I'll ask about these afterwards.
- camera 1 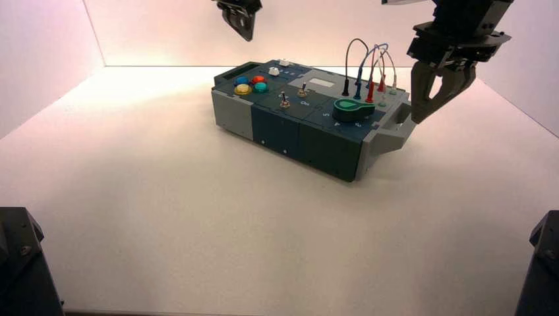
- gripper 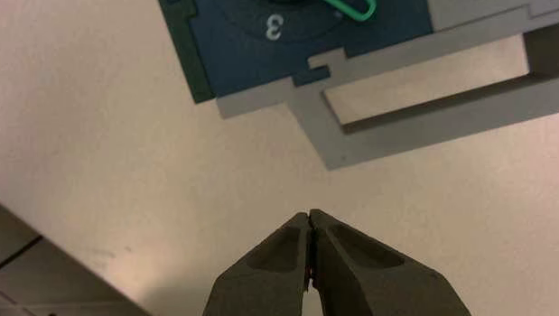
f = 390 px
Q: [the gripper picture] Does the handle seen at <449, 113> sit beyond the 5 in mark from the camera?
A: Yes.
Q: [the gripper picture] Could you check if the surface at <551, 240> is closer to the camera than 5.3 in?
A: No.
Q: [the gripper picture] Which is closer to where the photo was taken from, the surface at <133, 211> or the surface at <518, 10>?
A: Checking the surface at <133, 211> against the surface at <518, 10>, the one with less depth is the surface at <518, 10>.
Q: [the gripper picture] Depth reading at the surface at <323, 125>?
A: The range from the camera to the surface at <323, 125> is 6.7 in.
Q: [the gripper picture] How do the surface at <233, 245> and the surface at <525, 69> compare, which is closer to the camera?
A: Checking the surface at <233, 245> against the surface at <525, 69>, the one with less depth is the surface at <525, 69>.
